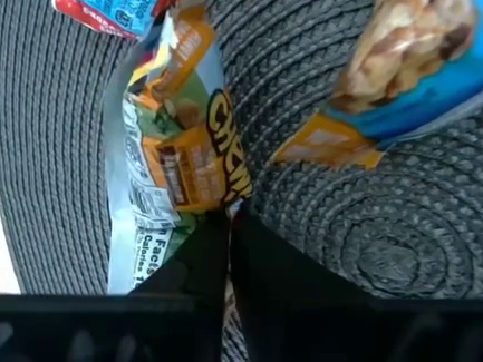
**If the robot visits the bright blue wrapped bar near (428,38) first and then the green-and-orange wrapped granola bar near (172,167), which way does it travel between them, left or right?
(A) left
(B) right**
A

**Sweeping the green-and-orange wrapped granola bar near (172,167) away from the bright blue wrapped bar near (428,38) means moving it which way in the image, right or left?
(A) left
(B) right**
A

